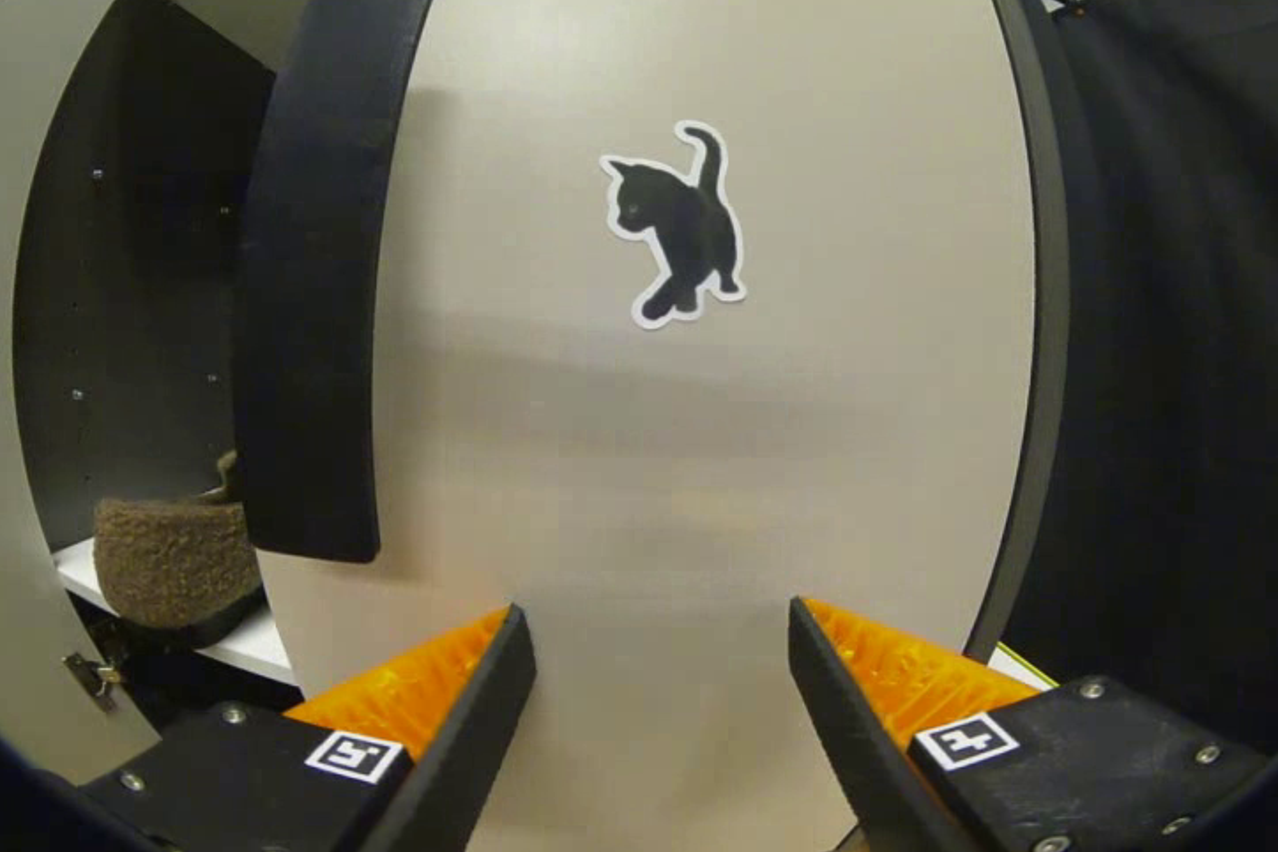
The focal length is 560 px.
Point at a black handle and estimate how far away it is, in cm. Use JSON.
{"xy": [340, 89], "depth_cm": 8.9}
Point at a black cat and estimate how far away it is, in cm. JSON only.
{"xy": [670, 209], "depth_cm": 13.8}
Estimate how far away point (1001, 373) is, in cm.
16.0
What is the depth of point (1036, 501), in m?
0.167
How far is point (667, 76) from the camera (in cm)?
13.6
